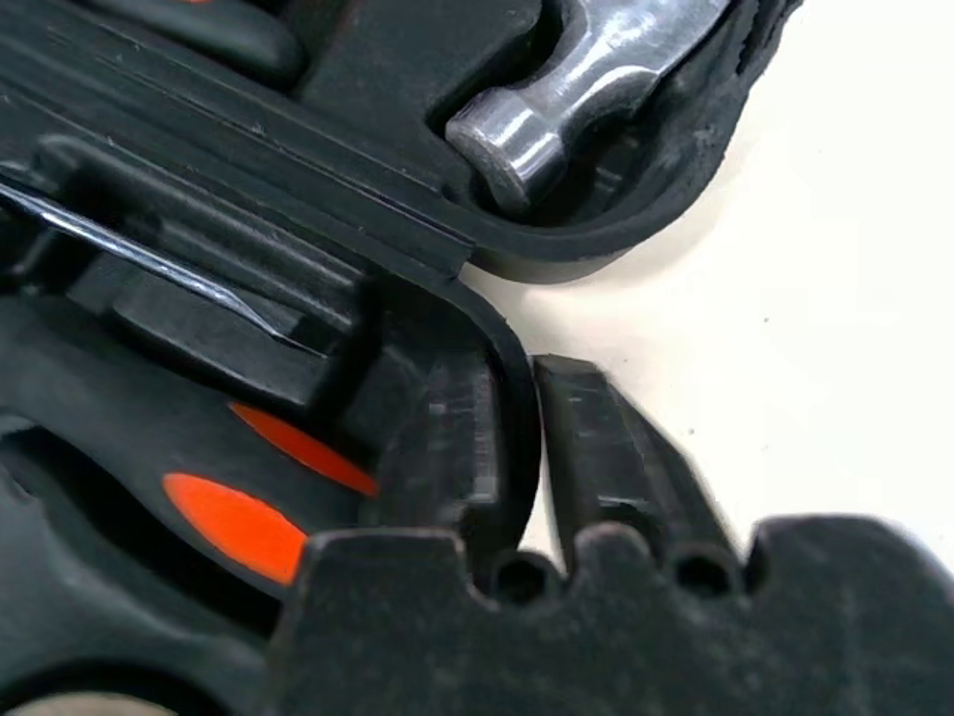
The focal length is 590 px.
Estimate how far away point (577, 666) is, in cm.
5.0
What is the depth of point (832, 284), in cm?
12.7
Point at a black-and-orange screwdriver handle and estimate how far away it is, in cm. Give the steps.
Location: (240, 484)
Endpoints: (126, 488), (195, 384)
Span in pixels = √((195 − 126)² + (488 − 384)²) = 125 px
Actual span ≈ 2.1 cm
Depth = focal length × actual span / span in pixels = 590 × 2.1 / 125 = 9.9 cm
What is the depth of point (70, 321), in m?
0.11
